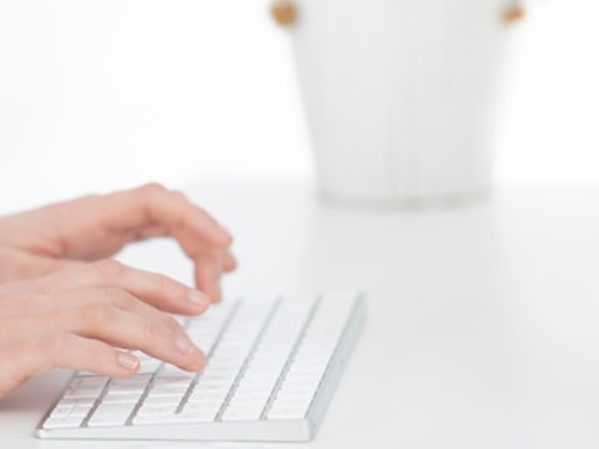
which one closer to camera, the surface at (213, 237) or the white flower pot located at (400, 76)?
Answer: the surface at (213, 237)
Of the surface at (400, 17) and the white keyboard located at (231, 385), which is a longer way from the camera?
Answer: the surface at (400, 17)
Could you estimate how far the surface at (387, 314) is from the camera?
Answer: 1.22 m
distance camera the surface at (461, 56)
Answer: 1.47 m
